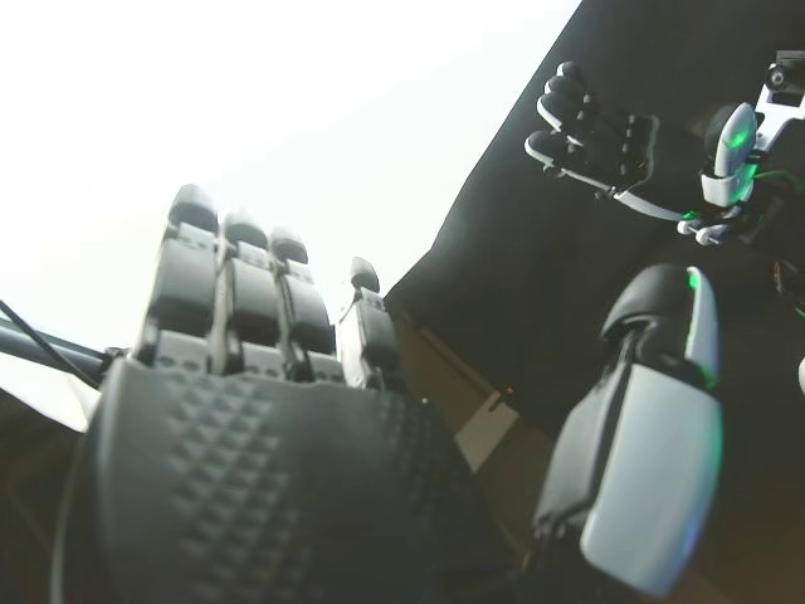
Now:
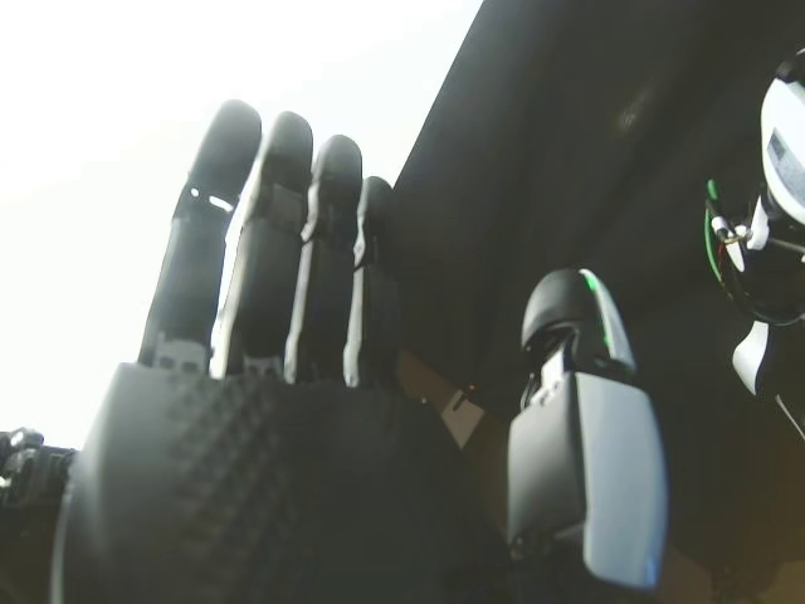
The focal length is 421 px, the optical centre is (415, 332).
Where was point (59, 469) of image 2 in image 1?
hidden
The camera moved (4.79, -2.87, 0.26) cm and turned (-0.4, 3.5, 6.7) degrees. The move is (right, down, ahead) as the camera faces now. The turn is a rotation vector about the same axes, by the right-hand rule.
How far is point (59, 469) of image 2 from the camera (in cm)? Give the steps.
Same point in image 1: hidden, so can't triangulate
Estimated depth ≈ 20.2 cm
